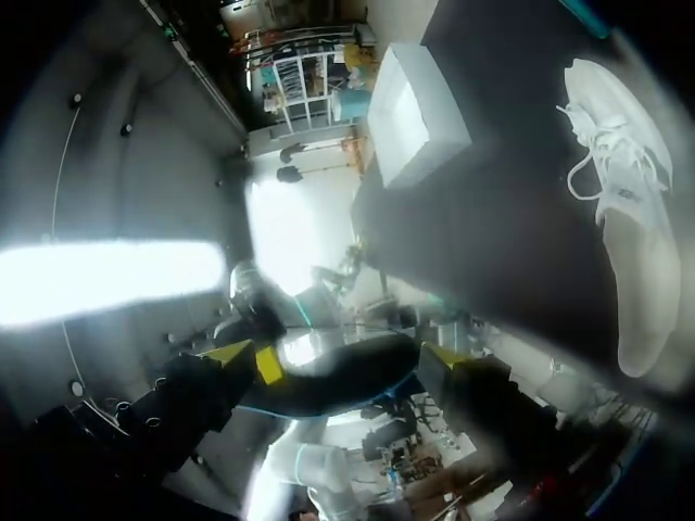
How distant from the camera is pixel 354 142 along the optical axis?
14.480 feet

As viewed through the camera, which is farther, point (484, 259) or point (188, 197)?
point (188, 197)

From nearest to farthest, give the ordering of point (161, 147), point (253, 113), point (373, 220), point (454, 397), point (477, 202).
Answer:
1. point (454, 397)
2. point (477, 202)
3. point (373, 220)
4. point (161, 147)
5. point (253, 113)

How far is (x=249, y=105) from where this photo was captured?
4058mm

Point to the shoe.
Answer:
(631, 233)

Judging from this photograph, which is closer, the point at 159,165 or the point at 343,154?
the point at 159,165

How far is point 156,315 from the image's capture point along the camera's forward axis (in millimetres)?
2352

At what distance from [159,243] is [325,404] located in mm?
3494

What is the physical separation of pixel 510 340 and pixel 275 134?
534.7cm

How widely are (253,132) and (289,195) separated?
1.875 meters

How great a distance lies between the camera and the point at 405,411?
3116 mm

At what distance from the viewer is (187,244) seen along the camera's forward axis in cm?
320.3

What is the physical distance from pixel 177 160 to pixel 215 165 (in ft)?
4.130

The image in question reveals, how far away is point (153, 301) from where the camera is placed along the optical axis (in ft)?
7.624

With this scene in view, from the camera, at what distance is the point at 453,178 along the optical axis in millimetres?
465

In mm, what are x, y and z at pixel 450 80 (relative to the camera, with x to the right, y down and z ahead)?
(232, -386, 327)

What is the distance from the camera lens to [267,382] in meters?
0.214

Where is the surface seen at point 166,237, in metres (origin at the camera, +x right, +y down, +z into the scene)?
(-2.592, -0.392, 2.695)
